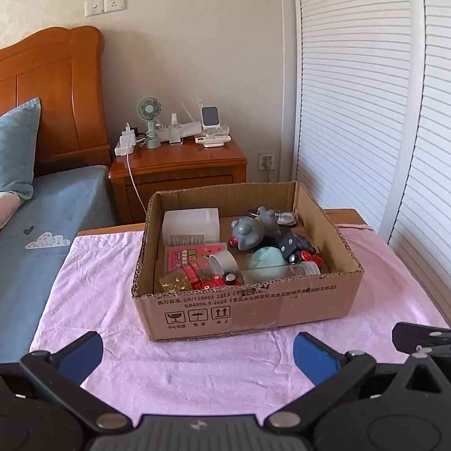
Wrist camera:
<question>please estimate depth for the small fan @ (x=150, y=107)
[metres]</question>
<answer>0.994</answer>
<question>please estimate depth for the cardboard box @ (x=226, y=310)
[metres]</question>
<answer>0.300</answer>
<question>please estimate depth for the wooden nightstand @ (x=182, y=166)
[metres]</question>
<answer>0.934</answer>
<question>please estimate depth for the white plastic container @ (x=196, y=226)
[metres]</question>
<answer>0.416</answer>
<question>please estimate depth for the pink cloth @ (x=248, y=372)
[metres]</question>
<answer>0.291</answer>
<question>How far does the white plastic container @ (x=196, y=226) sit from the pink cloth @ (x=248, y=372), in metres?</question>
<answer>0.216</answer>
